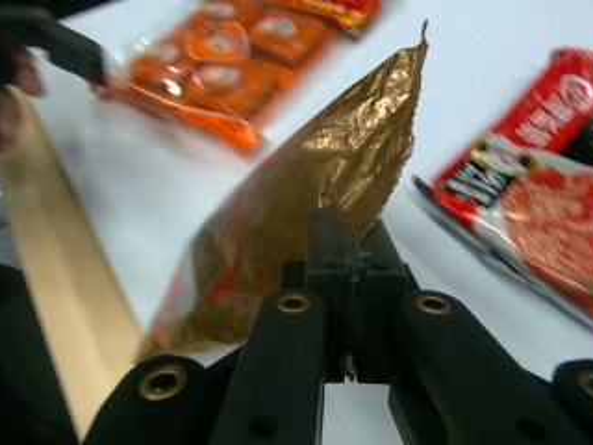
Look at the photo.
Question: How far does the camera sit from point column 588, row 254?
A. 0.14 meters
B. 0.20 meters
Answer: B

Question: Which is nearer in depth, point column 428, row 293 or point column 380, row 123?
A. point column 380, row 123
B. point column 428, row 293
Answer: B

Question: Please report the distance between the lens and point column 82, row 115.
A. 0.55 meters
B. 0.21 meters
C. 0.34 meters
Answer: C

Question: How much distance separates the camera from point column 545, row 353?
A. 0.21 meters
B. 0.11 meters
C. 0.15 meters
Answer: A

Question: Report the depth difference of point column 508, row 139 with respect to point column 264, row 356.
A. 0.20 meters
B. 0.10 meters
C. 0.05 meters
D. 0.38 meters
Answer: A

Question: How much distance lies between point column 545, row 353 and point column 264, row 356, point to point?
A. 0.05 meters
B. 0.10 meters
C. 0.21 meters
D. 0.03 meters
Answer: C

